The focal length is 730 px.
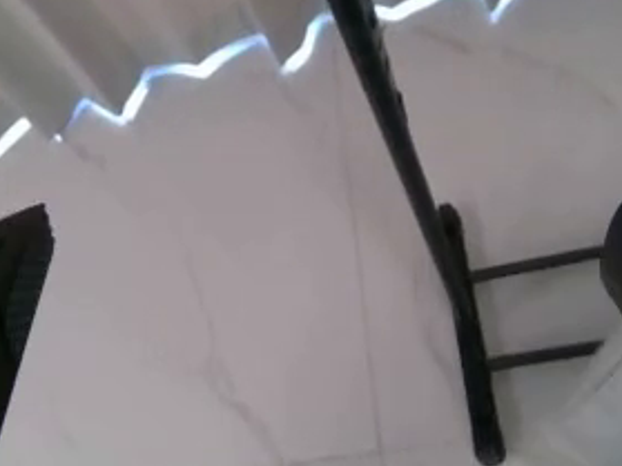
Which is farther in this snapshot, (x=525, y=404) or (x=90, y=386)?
(x=90, y=386)

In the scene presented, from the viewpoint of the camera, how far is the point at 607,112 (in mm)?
1195

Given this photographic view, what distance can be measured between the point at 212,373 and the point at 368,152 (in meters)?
0.47

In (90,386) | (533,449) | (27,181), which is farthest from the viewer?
(27,181)

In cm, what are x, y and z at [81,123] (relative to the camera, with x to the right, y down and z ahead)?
(-50.1, -23.7, 154.7)

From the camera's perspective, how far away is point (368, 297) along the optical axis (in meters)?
1.15

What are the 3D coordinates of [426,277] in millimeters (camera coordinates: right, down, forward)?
(179, 71, 1143)

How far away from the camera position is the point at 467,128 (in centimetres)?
125.9

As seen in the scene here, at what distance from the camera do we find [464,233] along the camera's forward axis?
3.812 ft

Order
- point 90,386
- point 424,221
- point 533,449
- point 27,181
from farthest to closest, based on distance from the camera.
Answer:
point 27,181 → point 90,386 → point 533,449 → point 424,221

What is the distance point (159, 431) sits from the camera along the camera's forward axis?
1145 mm

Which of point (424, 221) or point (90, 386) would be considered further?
point (90, 386)

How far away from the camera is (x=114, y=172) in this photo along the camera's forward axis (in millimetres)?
1444

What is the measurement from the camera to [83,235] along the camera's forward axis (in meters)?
1.39

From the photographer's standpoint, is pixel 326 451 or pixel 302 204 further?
pixel 302 204

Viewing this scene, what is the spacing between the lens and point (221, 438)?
1.11m

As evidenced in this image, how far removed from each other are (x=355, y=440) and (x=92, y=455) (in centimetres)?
44.3

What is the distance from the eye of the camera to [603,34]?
1.27 m

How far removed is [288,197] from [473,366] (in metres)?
0.46

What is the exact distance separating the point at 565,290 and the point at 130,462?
28.37 inches

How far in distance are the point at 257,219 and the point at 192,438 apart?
393 mm

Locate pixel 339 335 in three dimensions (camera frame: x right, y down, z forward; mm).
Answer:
(43, 161, 1133)

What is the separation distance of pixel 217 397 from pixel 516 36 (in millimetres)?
824
